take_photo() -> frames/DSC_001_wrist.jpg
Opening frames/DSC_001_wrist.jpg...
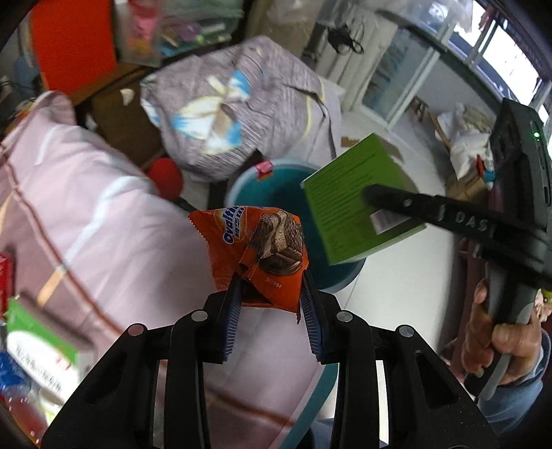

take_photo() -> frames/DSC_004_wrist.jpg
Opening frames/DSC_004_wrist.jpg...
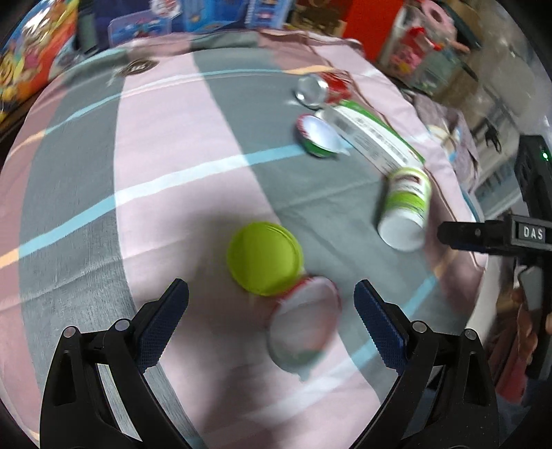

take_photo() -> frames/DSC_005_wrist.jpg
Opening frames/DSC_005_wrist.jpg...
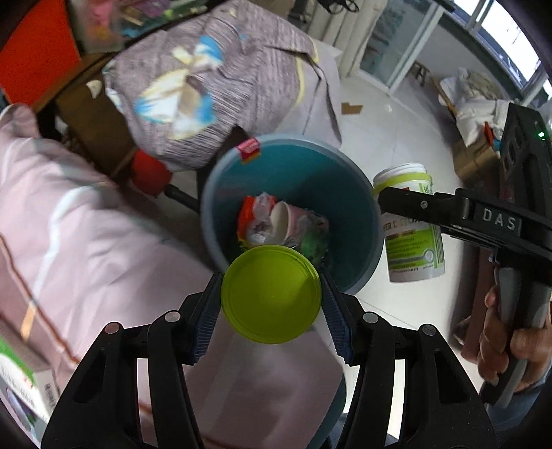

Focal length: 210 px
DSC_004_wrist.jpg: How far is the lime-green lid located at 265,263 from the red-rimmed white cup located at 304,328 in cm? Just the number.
5.6
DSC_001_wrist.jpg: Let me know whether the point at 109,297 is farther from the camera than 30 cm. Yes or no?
no
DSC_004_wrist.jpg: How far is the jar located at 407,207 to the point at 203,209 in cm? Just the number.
18.2
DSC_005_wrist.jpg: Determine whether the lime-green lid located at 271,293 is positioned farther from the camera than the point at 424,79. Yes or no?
no
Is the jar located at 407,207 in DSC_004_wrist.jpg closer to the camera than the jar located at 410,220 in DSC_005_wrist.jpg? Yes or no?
no
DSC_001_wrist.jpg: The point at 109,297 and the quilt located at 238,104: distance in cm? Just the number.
31.5
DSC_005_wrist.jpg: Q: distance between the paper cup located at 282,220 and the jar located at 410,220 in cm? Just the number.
21.8
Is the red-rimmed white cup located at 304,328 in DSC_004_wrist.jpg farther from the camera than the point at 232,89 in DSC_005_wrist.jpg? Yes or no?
no
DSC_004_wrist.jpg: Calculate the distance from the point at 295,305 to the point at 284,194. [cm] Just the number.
10.2
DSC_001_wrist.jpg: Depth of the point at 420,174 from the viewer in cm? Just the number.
120.8
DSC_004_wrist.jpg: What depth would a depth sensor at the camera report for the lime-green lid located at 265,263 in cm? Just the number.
15.6
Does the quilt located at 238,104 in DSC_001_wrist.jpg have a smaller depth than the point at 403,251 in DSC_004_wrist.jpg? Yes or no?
no
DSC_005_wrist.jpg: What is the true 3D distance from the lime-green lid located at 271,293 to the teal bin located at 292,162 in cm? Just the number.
24.9
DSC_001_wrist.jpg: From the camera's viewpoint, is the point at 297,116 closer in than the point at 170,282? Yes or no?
no
